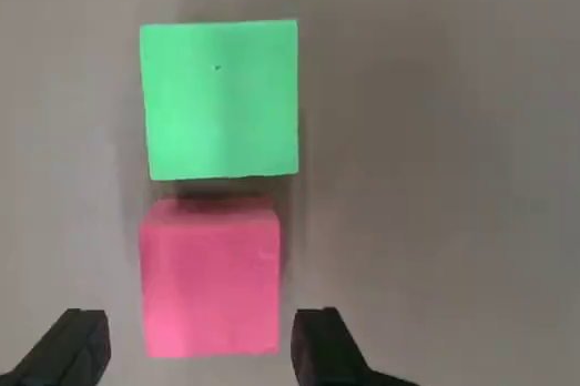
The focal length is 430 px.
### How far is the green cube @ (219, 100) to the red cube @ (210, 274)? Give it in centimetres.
7.2 cm

